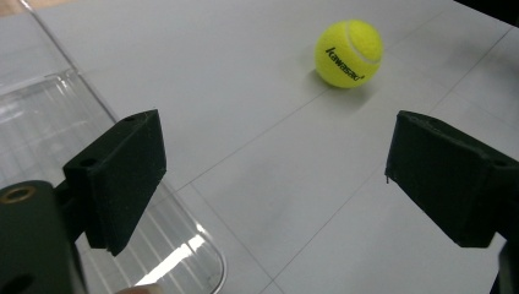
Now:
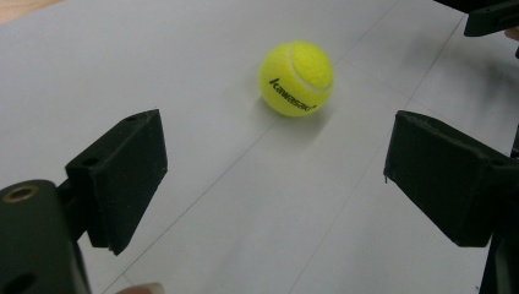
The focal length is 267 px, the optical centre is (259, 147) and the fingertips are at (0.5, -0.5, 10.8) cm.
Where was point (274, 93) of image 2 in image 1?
[329, 61]
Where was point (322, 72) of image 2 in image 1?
[374, 46]
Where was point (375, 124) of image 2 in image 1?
[414, 106]
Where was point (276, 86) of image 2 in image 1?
[331, 54]
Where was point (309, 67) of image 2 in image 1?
[362, 40]
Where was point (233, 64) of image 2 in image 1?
[289, 42]
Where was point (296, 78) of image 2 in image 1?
[350, 48]
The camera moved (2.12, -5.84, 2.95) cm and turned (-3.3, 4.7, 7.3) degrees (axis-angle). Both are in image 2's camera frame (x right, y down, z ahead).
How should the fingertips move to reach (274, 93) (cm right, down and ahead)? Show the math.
Match in image 1: (329, 61)
Lens distortion: small
With the camera's turn undone = (329, 61) rotated by (3.3, -4.7, -7.3) degrees = (295, 38)
Parallax in y = 38 - 93 = -55 px
Pixels from centre = 38 - 147 = -109 px
Depth = (focal length × move down - pixels from centre × move ahead) / parallax = (267 × (-5.84) - (-109) × 2.95) / (-55) = (-1559.28 - (-321.55)) / (-55) = -1237.73 / (-55) = 22.5 cm
Right of the camera = (x - centre x) × depth / focal length = (274 - 259) × 22.5 / 267 = 1.3 cm
Down from the camera = (y - centre y) × depth / focal length = (93 - 147) × 22.5 / 267 = -4.6 cm
Offset = (right, down, depth) - fingertips = (1.3, -4.6, 22.5) - (0.5, -0.5, 10.8) = (0.8, -4.1, 11.7) cm
Between the fingers? no
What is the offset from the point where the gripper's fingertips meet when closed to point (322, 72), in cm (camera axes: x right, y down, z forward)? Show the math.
Match in image 1: (374, 46)
Lens distortion: small
With the camera's turn undone = (374, 46) rotated by (3.3, -4.7, -7.3) degrees = (337, 19)
Parallax in y = 19 - 72 = -53 px
Pixels from centre = 19 - 147 = -128 px
Depth = (focal length × move down - pixels from centre × move ahead) / parallax = (267 × (-5.84) - (-128) × 2.95) / (-53) = (-1559.28 - (-377.6)) / (-53) = -1181.68 / (-53) = 22.3 cm
Right of the camera = (x - centre x) × depth / focal length = (322 - 259) × 22.3 / 267 = 5.3 cm
Down from the camera = (y - centre y) × depth / focal length = (72 - 147) × 22.3 / 267 = -6.3 cm
Offset = (right, down, depth) - fingertips = (5.3, -6.3, 22.3) - (0.5, -0.5, 10.8) = (4.8, -5.8, 11.5) cm
Between the fingers? no
